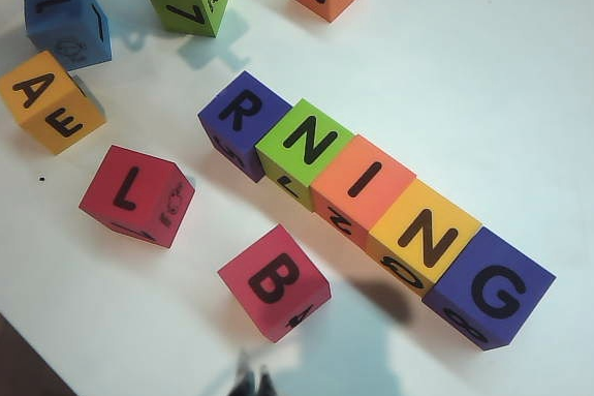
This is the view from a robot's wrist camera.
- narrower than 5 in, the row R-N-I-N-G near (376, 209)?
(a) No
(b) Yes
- (b)
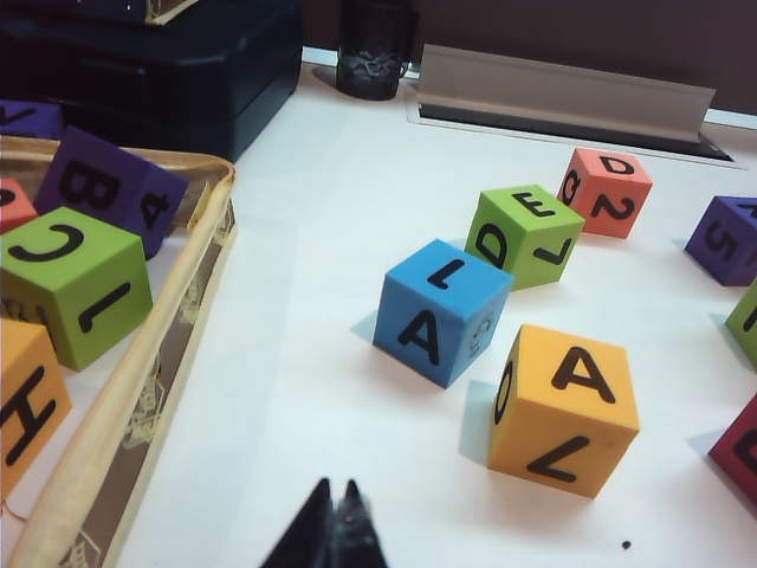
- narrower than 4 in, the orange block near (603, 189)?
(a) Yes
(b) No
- (a)
